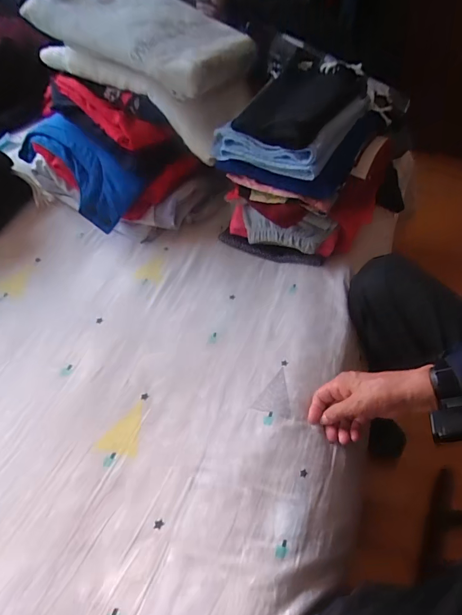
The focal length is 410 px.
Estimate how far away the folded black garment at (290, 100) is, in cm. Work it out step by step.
Opposite edges: (340, 63), (265, 144)
Real span ≈ 18.2 cm
Span in pixels = √((340 - 265)² + (144 - 63)²) = 110 px
Depth = focal length × real span / span in pixels = 410 × 18.2 / 110 = 67.8 cm
